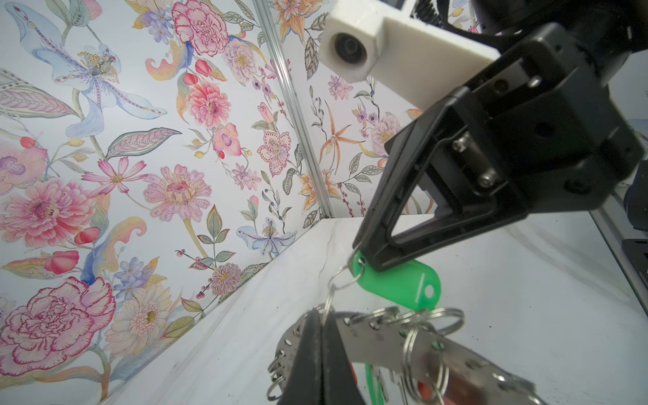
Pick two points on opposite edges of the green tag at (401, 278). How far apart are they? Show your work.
Actual size: about 2.0 cm
Endpoints: (393, 301), (409, 261)
Size in the image = sqrt((409 - 393)^2 + (301 - 261)^2) = 43 px
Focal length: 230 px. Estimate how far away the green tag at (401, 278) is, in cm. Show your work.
Distance from the camera = focal length * actual size / size in the image = 230 * 2.0 / 43 = 10.7 cm
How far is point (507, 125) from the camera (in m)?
0.103
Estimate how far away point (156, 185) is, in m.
0.548
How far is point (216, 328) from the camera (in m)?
0.504
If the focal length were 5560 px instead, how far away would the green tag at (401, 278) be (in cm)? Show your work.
Distance from the camera = focal length * actual size / size in the image = 5560 * 2.0 / 43 = 258.6 cm
